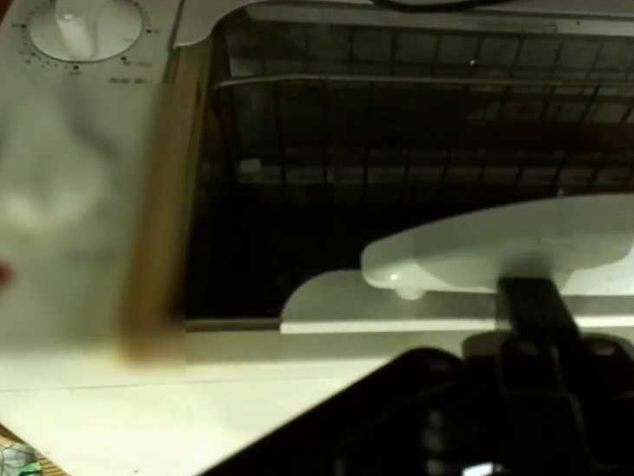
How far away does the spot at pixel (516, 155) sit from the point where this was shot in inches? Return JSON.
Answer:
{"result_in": 13.4}
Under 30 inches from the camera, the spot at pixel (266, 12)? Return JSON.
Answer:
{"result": true}
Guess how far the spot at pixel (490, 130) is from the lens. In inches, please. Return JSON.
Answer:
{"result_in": 13.0}
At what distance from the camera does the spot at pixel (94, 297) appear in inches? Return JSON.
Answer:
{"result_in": 7.7}
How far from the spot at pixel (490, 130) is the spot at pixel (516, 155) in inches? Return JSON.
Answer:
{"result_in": 0.9}
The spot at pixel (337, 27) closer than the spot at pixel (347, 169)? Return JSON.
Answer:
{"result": true}
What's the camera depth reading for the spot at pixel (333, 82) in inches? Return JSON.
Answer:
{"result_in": 11.8}
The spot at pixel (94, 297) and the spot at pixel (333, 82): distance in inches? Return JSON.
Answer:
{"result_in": 6.1}
